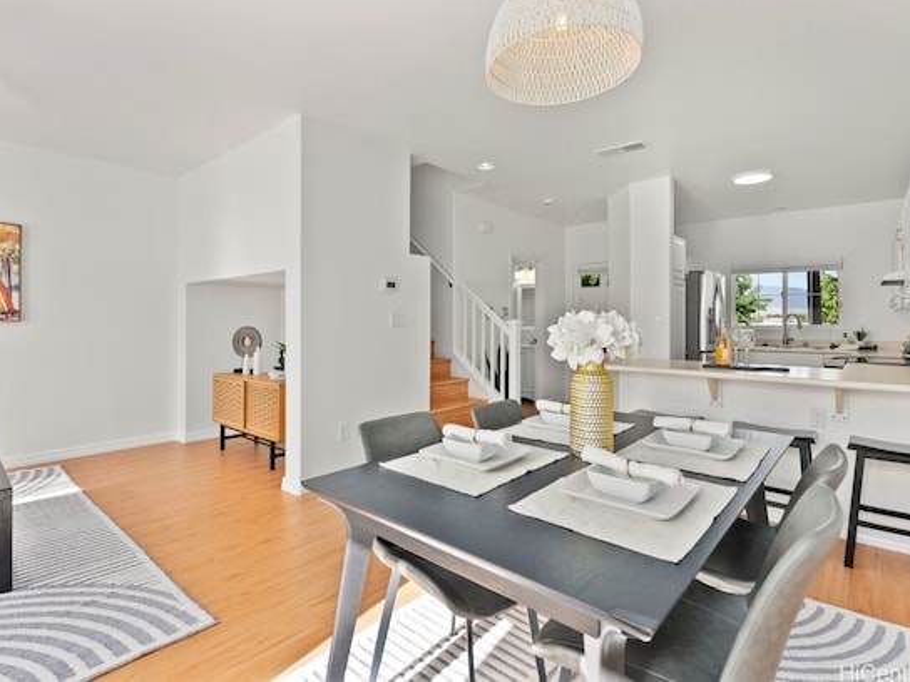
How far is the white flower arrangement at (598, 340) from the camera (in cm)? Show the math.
Opposite edges: (547, 346), (636, 326)
Real size ~ 31.2 cm
Size in pixels = sqrt((636 - 547)**2 + (346 - 326)**2) = 91 px
Focal length ~ 490 px
Depth = focal length * real size / size in pixels = 490 * 31.2 / 91 = 168.0 cm
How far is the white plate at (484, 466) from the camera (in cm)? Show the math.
Opposite edges: (419, 451), (524, 455)
Real size ~ 35.1 cm
Size in pixels = sqrt((524 - 419)**2 + (455 - 451)**2) = 105 px
Depth = focal length * real size / size in pixels = 490 * 35.1 / 105 = 163.8 cm
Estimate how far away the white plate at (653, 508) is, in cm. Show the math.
Opposite edges: (560, 486), (692, 503)
Real size ~ 34.4 cm
Size in pixels = sqrt((692 - 560)**2 + (503 - 486)**2) = 133 px
Depth = focal length * real size / size in pixels = 490 * 34.4 / 133 = 126.7 cm
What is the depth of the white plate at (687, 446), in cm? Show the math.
Opposite edges: (647, 435), (740, 451)
Real size ~ 34.1 cm
Size in pixels = sqrt((740 - 647)**2 + (451 - 435)**2) = 94 px
Depth = focal length * real size / size in pixels = 490 * 34.1 / 94 = 177.8 cm
